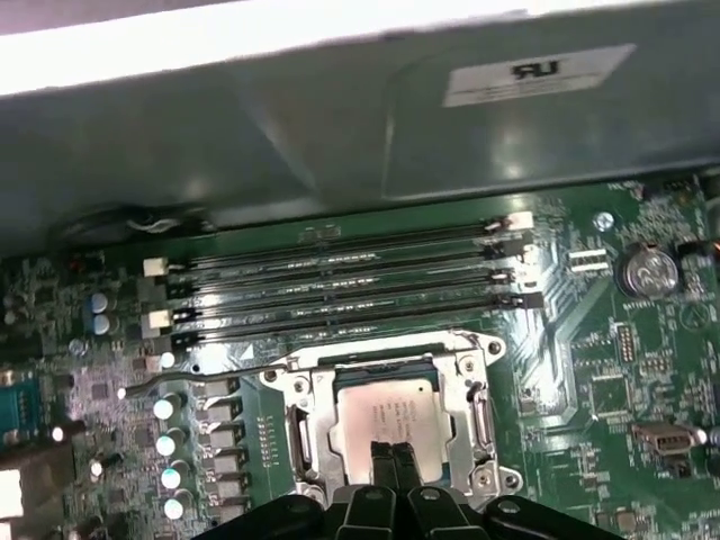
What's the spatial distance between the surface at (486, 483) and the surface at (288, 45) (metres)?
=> Around 0.176 m.
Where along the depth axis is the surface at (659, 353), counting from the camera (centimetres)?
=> Approximately 18.4 cm.
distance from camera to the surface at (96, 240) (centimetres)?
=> Its depth is about 18.2 cm.
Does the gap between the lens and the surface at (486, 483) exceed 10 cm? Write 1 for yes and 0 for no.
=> 1
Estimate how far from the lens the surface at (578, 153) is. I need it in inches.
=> Approximately 5.6 in.
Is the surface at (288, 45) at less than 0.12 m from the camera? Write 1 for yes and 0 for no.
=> 1
